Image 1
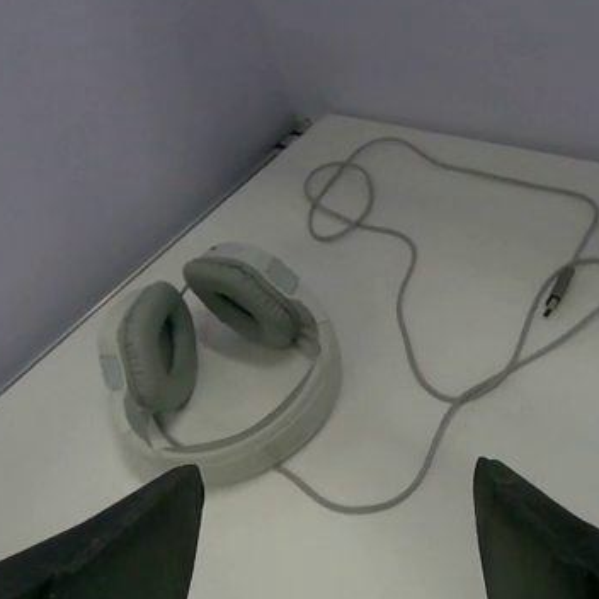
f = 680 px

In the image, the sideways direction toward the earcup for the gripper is left.
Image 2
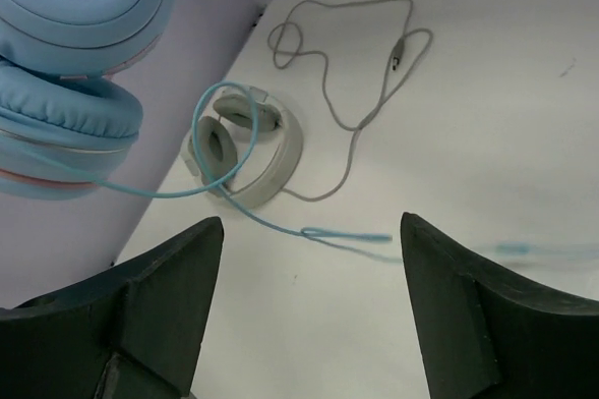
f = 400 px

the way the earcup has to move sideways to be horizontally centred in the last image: right.
